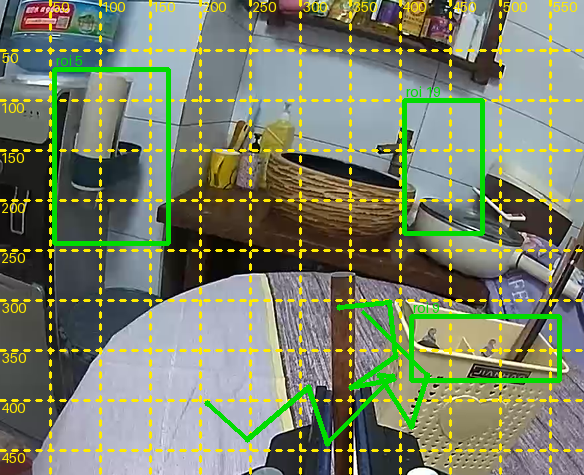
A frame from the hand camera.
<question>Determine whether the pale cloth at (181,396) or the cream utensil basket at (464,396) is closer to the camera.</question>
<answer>the cream utensil basket</answer>
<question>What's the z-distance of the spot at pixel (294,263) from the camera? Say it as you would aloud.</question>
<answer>forty-one inches</answer>
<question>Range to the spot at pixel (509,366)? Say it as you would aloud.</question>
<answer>ten inches</answer>
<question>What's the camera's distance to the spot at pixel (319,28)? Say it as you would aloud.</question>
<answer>forty-six inches</answer>
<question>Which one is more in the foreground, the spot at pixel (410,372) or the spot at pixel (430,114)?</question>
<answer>the spot at pixel (410,372)</answer>
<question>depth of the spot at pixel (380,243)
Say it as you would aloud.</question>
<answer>thirty-nine inches</answer>
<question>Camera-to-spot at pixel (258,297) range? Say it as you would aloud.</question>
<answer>twenty-two inches</answer>
